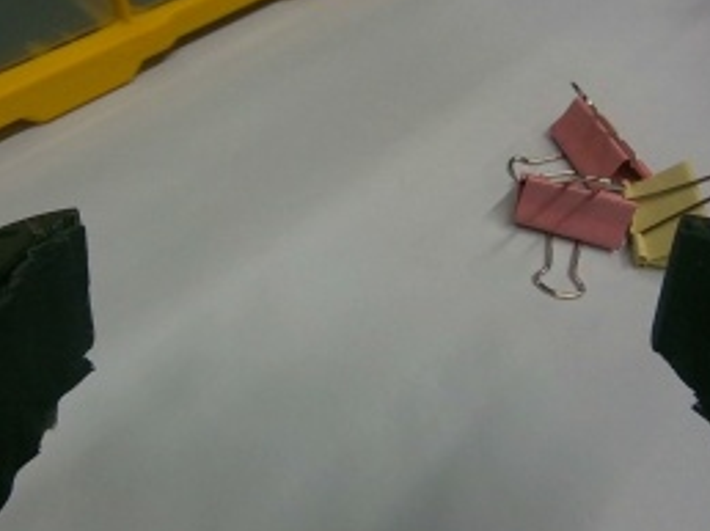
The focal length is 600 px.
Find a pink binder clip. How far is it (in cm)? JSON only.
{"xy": [593, 147], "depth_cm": 25.3}
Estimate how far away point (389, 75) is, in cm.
30.8
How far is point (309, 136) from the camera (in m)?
0.277
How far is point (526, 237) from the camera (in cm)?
24.0
